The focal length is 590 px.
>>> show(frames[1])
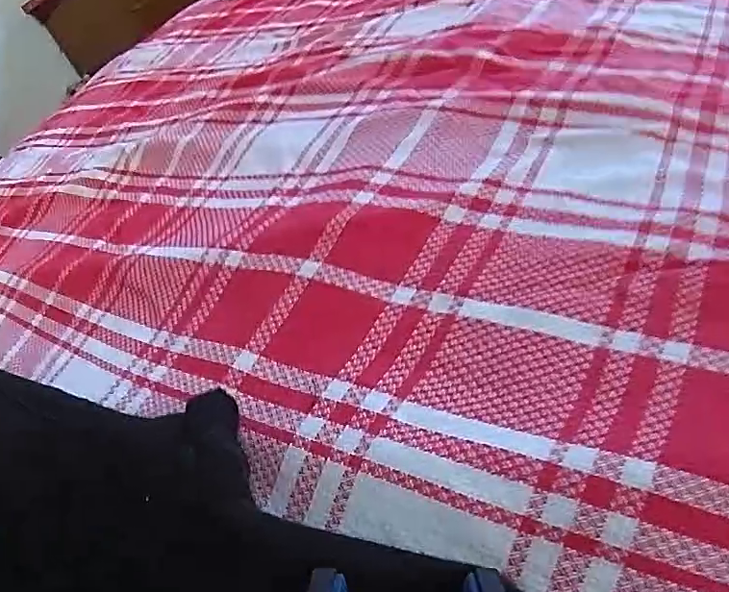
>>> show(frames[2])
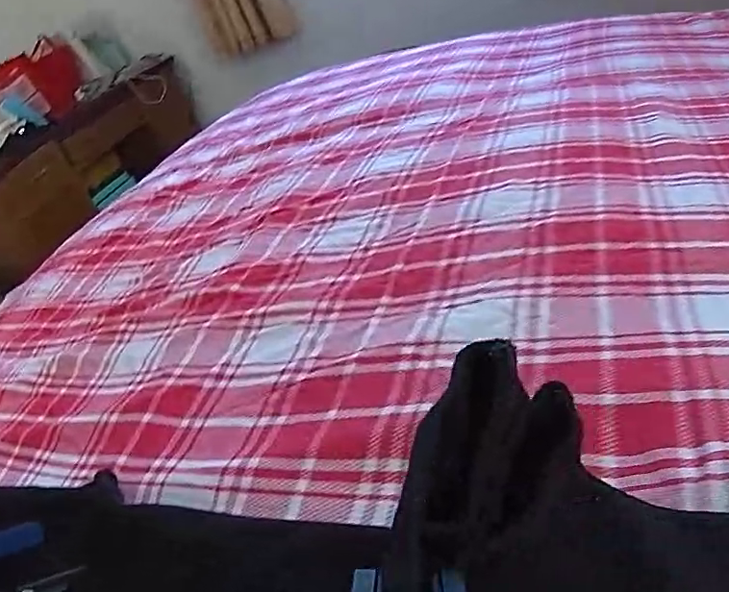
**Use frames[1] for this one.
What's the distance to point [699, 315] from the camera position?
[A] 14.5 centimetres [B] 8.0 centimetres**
A

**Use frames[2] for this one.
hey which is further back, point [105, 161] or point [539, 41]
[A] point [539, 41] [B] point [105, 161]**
B

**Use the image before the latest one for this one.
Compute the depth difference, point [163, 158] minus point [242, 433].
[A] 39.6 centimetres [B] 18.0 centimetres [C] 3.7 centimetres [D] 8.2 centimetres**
B

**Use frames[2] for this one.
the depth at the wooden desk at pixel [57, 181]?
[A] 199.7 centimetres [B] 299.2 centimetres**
A

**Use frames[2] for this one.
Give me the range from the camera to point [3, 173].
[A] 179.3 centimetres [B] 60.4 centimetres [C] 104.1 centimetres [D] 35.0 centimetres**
A

